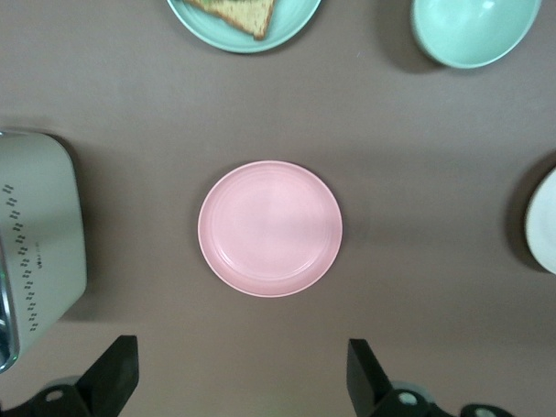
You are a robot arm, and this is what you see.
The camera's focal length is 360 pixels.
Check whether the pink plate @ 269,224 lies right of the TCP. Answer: yep
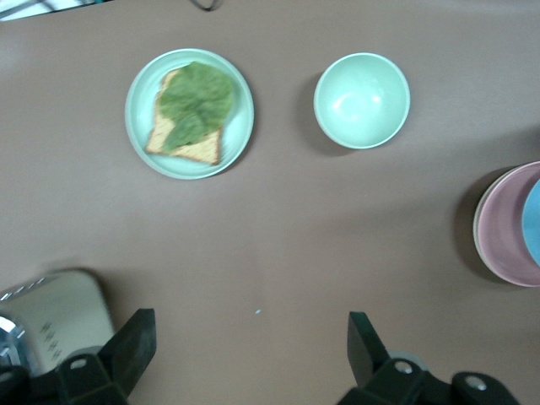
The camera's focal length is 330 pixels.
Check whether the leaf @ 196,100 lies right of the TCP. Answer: nope
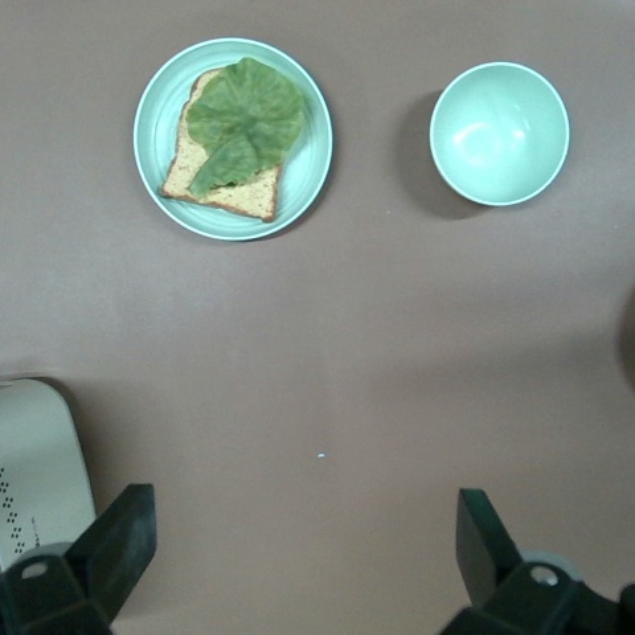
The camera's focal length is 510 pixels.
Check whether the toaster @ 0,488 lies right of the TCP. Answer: nope
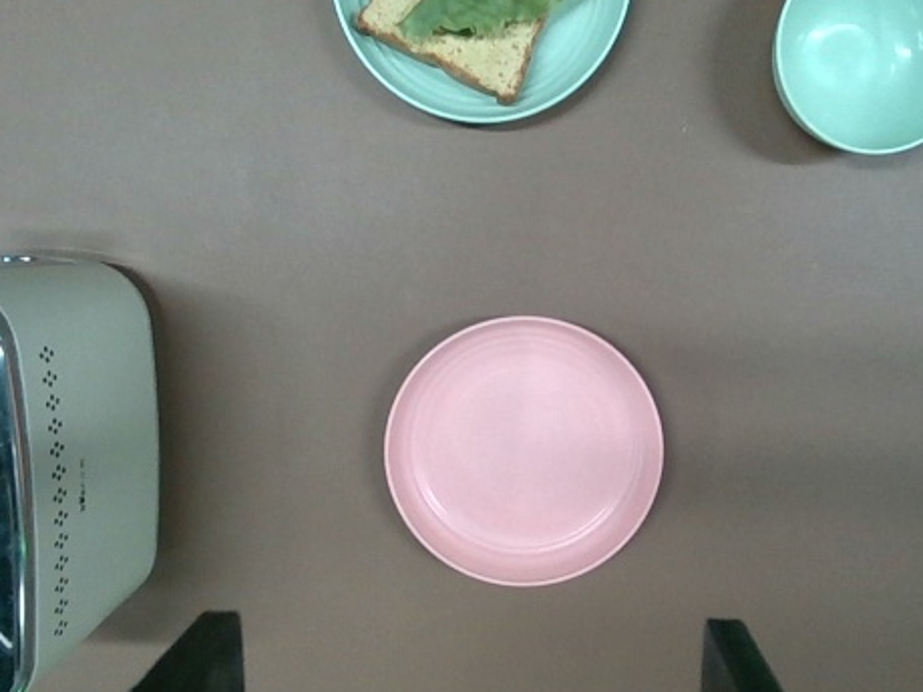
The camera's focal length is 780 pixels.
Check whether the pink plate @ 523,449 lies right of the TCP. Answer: yep
